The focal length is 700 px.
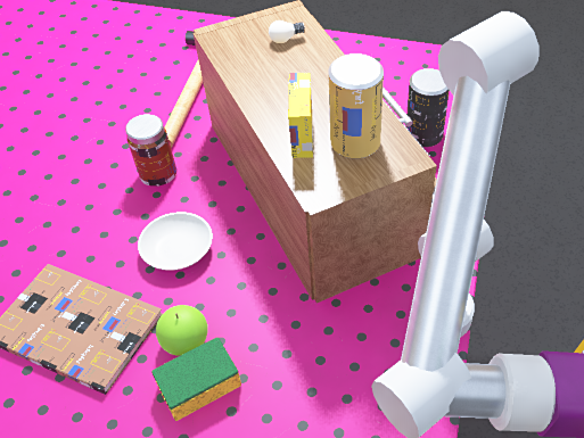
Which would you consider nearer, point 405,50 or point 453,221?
point 453,221

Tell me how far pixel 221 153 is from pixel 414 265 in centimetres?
39.1

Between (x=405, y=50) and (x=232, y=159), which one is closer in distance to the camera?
(x=232, y=159)

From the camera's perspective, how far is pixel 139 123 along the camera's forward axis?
1.102m

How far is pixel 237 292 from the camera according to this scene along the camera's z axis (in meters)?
1.021

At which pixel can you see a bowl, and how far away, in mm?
(174, 240), 1085 mm

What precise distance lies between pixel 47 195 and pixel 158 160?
195 millimetres

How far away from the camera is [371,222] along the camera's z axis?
91.7 cm

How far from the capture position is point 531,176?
2.381 metres

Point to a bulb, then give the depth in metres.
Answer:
[285, 31], 1.049 metres

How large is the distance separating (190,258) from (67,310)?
0.179 metres

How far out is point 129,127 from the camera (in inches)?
43.16

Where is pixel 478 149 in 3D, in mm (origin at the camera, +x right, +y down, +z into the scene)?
(164, -61, 606)

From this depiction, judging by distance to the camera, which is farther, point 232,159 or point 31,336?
point 232,159

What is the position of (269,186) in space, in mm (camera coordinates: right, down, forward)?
(-31, -46, 991)

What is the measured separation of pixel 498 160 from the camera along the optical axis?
8.004 feet

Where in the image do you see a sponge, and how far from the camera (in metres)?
[197,378], 0.894 metres

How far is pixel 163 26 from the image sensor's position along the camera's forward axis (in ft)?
4.746

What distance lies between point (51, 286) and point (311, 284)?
0.368m

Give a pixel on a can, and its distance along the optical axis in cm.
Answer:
(355,105), 83.2 cm

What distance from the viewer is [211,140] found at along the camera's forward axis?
122.6 centimetres
